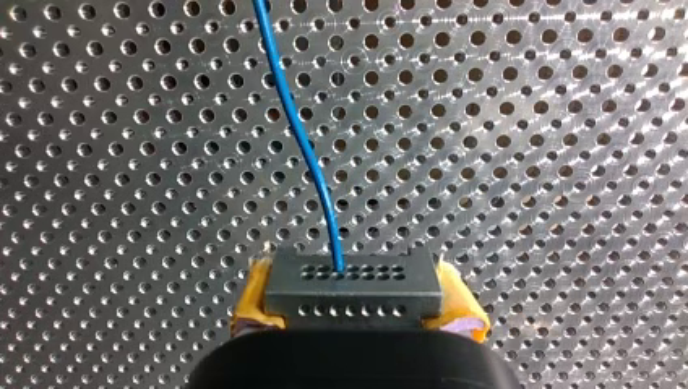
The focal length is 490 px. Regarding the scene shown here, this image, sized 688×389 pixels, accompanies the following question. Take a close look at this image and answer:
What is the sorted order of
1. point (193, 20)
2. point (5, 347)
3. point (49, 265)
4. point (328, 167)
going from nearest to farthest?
point (193, 20) < point (328, 167) < point (49, 265) < point (5, 347)

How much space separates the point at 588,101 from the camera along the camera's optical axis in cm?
29.1

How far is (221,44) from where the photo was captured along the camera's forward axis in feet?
0.929

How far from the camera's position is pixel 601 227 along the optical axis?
321 mm

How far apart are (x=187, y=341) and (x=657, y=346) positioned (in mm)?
344

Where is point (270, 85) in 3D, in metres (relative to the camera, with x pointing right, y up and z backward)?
(-0.046, 0.075, -0.297)

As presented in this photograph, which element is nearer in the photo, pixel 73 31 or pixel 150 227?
pixel 73 31

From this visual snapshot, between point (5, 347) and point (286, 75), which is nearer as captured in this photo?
point (286, 75)

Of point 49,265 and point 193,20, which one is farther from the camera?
point 49,265

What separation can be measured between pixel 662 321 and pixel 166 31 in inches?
14.98

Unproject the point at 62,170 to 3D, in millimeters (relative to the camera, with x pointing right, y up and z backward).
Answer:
(-182, 24, -315)

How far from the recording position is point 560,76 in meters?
0.286

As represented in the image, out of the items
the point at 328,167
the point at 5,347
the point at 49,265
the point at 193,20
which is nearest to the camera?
the point at 193,20

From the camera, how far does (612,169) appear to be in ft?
1.003

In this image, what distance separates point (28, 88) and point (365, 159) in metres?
0.209

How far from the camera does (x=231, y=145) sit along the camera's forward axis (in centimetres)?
30.6

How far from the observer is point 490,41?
0.279 metres

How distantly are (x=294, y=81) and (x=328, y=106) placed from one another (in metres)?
0.025

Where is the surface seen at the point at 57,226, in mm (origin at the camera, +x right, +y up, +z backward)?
(-195, -12, -332)

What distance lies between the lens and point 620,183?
309 millimetres

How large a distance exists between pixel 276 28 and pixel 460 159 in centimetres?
13.5

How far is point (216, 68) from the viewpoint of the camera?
0.290 meters

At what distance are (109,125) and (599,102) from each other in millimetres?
297
